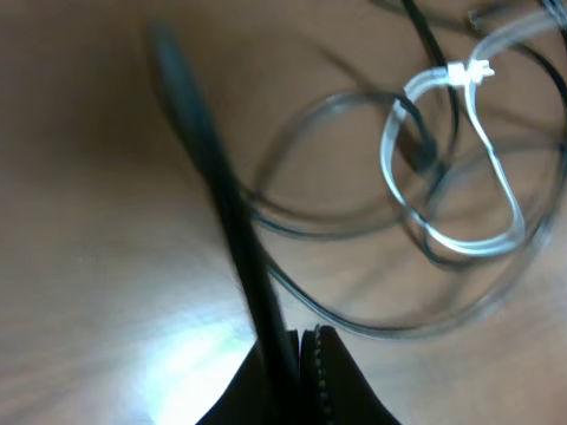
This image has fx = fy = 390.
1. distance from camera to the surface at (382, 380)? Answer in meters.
0.236
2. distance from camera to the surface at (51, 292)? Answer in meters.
0.194
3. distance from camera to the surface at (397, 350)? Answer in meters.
0.238
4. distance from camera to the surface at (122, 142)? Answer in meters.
0.202
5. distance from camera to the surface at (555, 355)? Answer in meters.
0.268
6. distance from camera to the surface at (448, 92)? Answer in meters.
0.246
